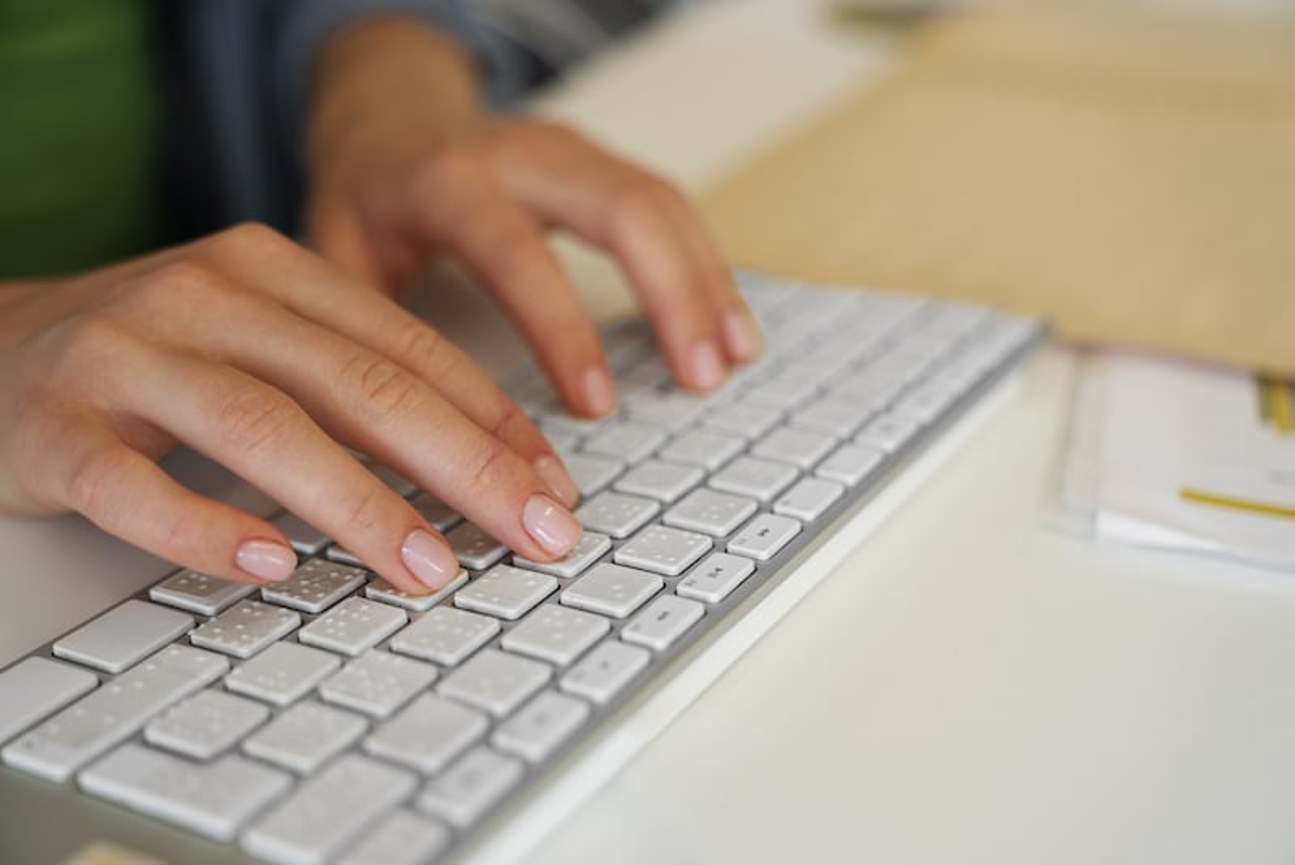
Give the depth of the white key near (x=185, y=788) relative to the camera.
around 29 centimetres
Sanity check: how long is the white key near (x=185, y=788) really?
around 3 centimetres
